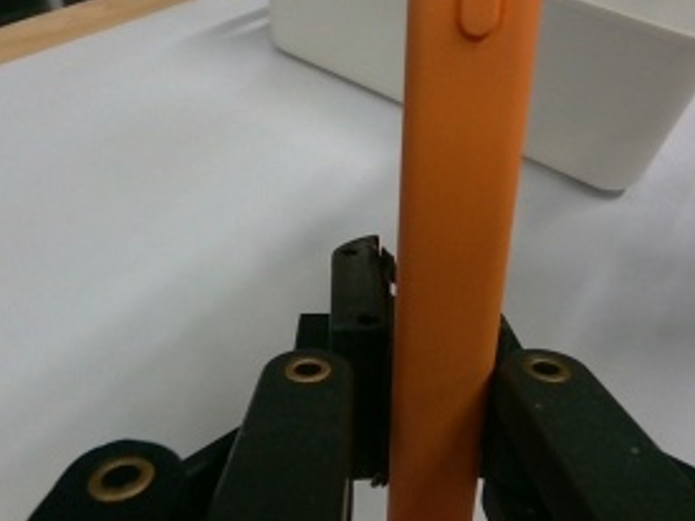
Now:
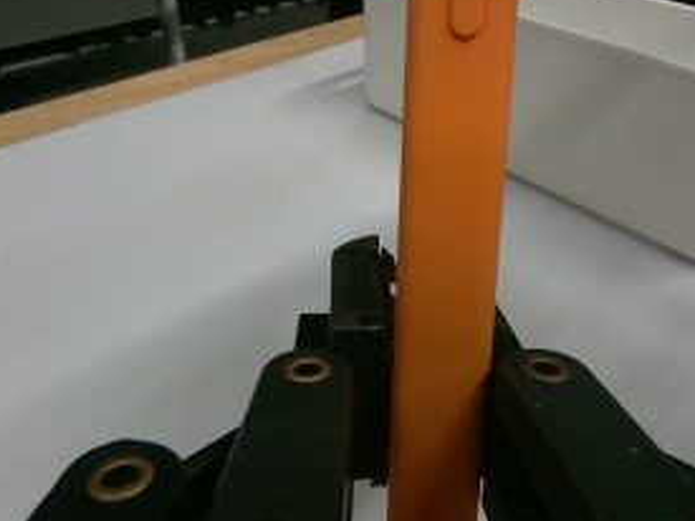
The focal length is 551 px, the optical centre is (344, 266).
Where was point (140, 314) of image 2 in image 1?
[57, 289]
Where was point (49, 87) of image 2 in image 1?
out of view
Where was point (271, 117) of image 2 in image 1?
[174, 66]
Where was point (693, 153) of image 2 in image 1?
[595, 87]
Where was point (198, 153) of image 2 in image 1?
[98, 108]
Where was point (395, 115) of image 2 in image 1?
[305, 58]
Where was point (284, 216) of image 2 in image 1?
[201, 172]
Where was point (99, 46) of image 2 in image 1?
out of view
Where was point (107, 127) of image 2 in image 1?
out of view
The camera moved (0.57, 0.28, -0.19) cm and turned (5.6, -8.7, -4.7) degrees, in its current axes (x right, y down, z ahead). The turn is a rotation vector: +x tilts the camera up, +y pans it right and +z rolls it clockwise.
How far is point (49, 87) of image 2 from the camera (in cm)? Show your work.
Same point in image 1: out of view, so can't triangulate
Depth by eye ≈ 185.5 cm
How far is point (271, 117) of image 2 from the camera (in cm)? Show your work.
Same point in image 1: (174, 66)
Lens distortion: small
Without the rotation = (174, 66) rotated by (-5.6, 8.7, 4.7) degrees = (279, 121)
Disparity in x = 279 - 271 = 8 px, too small to triangulate
Depth by eye ≈ 40.0 cm
